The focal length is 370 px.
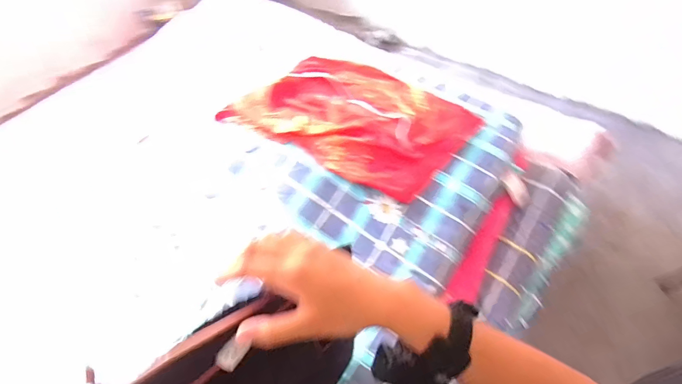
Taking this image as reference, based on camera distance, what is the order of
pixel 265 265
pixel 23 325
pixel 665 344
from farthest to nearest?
pixel 665 344 → pixel 23 325 → pixel 265 265

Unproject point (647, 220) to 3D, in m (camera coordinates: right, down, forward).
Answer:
(1.213, 0.115, 1.465)

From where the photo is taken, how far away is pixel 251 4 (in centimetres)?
176.4

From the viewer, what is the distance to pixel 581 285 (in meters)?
1.381

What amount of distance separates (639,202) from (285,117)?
4.905 ft

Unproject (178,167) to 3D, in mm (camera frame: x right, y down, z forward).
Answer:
(-442, -67, 1002)

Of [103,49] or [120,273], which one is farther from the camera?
[103,49]

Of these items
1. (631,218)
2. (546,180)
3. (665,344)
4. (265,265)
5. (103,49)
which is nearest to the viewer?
(265,265)

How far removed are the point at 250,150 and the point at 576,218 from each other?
93.1 cm

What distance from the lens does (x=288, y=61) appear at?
4.423ft

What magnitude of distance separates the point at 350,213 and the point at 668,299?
50.66 inches

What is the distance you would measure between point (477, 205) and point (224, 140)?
0.705m

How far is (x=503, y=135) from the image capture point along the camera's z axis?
3.477ft

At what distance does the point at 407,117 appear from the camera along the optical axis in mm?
1014

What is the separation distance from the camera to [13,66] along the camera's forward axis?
1869 mm

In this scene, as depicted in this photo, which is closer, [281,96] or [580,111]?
[281,96]

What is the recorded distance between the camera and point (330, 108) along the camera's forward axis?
106.3 cm

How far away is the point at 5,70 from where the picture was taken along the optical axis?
6.062 feet

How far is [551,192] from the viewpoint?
1.058m

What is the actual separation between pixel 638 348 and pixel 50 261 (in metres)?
1.870

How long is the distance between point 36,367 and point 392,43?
223.1cm

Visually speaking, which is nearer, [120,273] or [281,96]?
[120,273]

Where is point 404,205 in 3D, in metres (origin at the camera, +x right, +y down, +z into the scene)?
(0.161, 0.033, 0.938)
